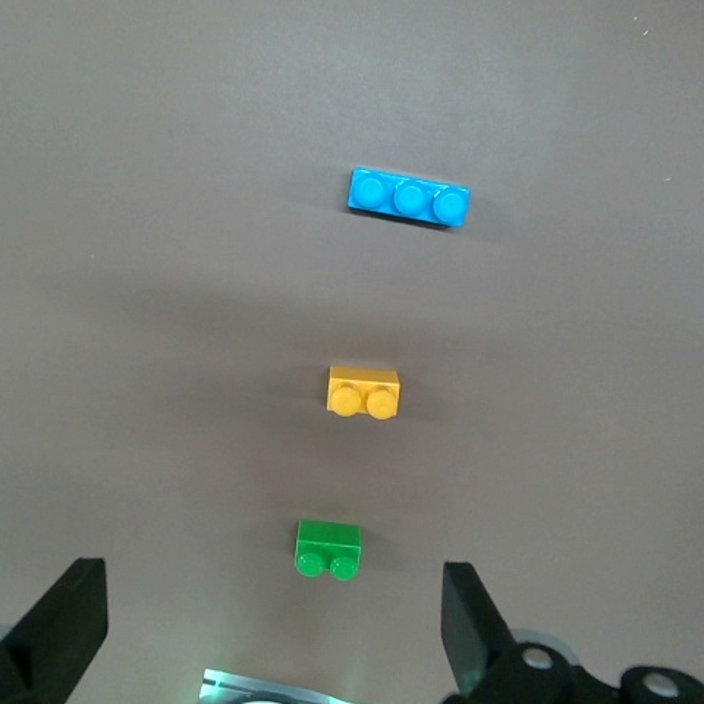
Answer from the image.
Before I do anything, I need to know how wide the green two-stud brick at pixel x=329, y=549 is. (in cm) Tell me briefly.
Just about 6.5 cm.
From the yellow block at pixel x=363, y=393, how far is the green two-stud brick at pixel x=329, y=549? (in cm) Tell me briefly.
About 16.5 cm apart.
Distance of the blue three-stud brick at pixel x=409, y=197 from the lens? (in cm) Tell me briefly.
44.3 cm, roughly.
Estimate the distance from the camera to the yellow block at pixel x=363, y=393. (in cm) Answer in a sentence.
The camera is 49.8 cm from the yellow block at pixel x=363, y=393.
